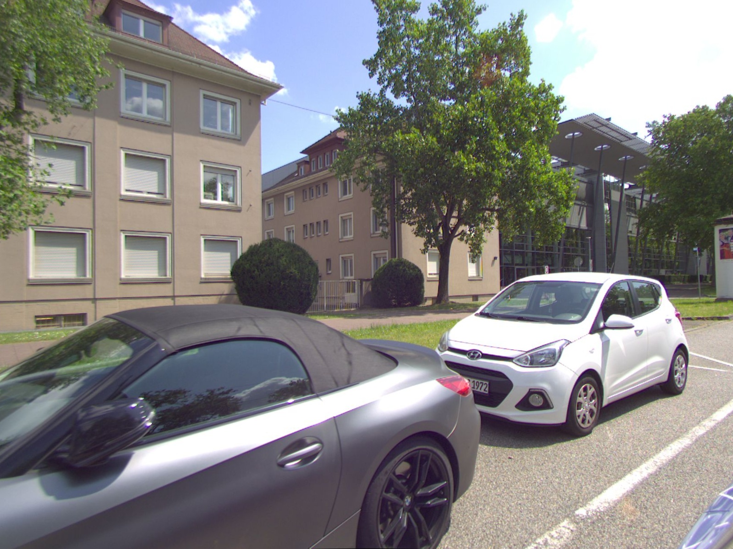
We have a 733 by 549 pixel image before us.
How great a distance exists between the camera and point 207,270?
75.3 feet

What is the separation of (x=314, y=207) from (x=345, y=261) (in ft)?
18.2

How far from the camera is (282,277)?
65.1 ft

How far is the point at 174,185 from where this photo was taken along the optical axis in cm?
2179

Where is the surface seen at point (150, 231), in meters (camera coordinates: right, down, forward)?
(-10.00, -1.94, 21.11)

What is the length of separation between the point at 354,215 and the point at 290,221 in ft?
29.4

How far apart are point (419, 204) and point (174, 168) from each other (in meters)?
11.8

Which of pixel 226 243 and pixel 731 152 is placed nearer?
pixel 226 243

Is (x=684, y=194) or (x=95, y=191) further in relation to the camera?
(x=684, y=194)

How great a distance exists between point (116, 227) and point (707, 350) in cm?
2123

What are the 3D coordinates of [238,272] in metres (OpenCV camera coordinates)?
(-5.74, -0.08, 20.38)

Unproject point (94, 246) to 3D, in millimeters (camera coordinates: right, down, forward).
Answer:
(-11684, -1157, 19576)

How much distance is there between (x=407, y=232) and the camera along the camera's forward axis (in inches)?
1177

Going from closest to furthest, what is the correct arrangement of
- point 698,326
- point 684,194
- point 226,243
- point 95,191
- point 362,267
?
1. point 698,326
2. point 95,191
3. point 226,243
4. point 362,267
5. point 684,194

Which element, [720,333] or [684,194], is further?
[684,194]

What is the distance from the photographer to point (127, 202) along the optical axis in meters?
20.5

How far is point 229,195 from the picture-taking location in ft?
90.8

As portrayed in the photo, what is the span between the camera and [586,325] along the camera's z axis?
4459mm

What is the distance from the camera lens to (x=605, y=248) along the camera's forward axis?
236 ft

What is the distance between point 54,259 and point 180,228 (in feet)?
17.1

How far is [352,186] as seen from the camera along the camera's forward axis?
33506 mm

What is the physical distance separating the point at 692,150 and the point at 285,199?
37392 millimetres

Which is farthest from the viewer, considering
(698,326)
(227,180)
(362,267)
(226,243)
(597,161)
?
(597,161)
